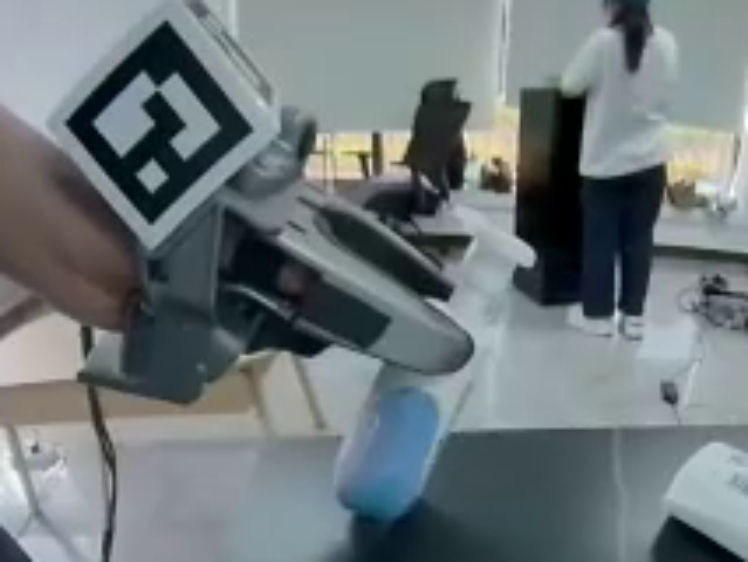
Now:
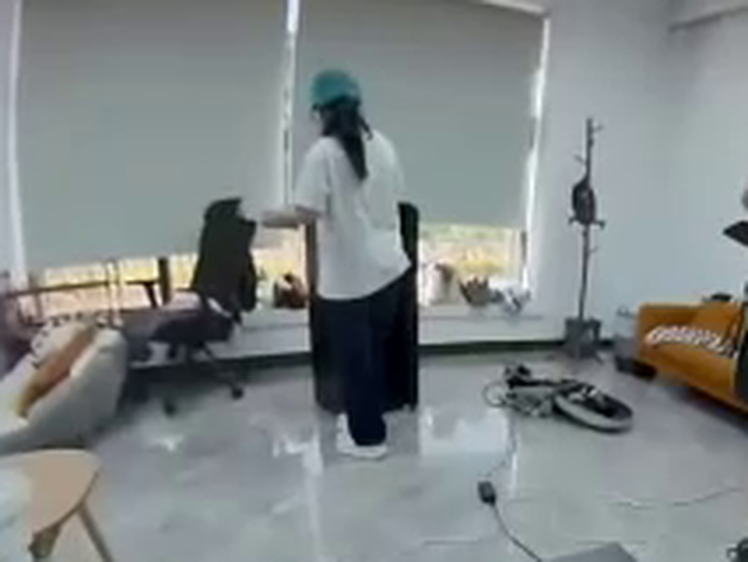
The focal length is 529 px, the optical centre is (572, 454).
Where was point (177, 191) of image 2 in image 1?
[391, 70]
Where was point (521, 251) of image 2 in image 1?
[732, 157]
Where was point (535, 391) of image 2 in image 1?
[730, 303]
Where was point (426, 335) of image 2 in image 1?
hidden
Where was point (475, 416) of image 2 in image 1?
[666, 319]
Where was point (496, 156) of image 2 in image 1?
[719, 55]
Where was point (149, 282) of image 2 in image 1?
[363, 155]
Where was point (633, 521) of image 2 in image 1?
out of view
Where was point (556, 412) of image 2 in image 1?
out of view
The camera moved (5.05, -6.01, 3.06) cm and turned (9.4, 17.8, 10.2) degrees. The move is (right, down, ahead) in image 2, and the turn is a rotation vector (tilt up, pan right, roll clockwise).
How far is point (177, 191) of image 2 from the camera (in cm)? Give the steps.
In image 1: (391, 70)
Lens distortion: too large to triangulate
Depth ≈ 262.6 cm
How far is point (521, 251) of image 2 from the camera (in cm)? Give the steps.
In image 1: (732, 157)
Lens distortion: too large to triangulate
Depth ≈ 383.0 cm
